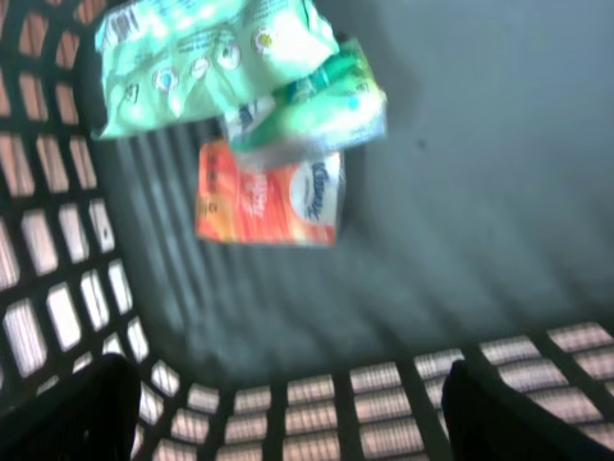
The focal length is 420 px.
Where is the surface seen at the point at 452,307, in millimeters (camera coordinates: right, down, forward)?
(84, 45, 245)

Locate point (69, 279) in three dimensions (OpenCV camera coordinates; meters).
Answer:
(-0.112, 0.023, 0.191)

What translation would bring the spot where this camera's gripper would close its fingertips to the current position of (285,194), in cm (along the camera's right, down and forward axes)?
(-0.6, -5.3, 11.9)

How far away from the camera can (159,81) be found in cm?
19.3

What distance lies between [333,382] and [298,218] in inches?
3.76

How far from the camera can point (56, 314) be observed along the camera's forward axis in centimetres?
17.8

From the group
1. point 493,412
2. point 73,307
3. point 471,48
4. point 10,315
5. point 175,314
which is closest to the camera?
point 493,412

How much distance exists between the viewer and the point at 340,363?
246 millimetres

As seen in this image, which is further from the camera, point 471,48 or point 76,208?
point 471,48

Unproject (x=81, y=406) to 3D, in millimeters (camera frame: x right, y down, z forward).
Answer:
(-40, 31, 72)

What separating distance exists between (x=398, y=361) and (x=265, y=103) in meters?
0.16

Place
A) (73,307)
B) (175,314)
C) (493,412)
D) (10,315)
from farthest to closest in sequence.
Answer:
1. (175,314)
2. (73,307)
3. (10,315)
4. (493,412)

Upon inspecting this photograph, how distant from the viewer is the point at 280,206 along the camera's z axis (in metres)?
0.22

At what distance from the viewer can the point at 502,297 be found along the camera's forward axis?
0.24m

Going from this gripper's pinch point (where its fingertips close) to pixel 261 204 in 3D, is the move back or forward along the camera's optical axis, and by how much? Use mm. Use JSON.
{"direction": "forward", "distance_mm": 121}

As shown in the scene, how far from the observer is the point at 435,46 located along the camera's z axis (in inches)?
8.92

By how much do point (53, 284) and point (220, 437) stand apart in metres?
0.11

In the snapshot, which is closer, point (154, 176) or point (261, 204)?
point (261, 204)

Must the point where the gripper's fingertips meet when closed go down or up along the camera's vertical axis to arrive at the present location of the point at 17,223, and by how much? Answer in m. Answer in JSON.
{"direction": "up", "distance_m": 0.037}

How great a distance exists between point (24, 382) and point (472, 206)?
231 mm

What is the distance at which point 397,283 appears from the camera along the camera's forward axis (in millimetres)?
245

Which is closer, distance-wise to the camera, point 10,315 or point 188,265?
point 10,315

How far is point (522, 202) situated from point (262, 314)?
162mm

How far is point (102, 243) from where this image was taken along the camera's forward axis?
21.9 centimetres

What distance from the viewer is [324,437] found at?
0.20m

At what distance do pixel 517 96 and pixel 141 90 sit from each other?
0.642 ft

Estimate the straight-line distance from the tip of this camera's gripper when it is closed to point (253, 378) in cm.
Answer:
16.8
